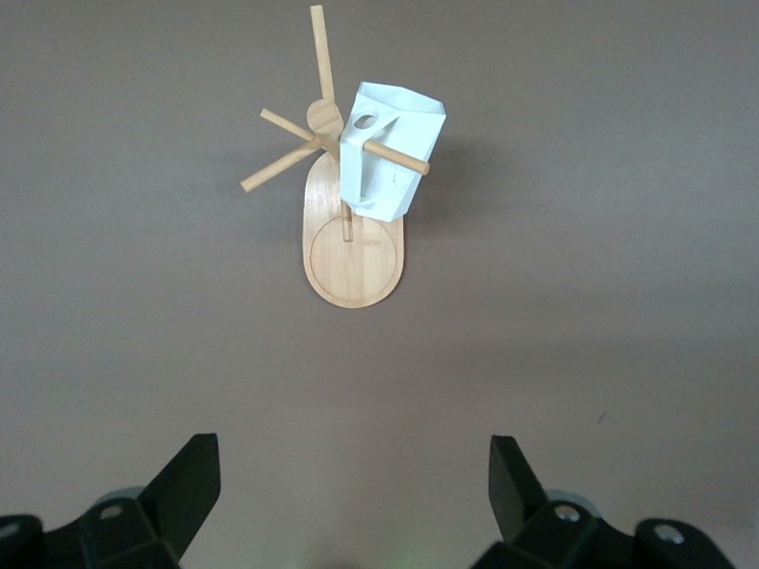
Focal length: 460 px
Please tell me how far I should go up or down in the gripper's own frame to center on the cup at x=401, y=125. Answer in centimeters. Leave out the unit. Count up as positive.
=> 18.0
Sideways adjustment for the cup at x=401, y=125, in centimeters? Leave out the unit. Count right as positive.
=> 2.5
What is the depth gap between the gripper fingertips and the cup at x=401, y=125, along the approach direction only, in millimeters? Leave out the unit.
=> 235
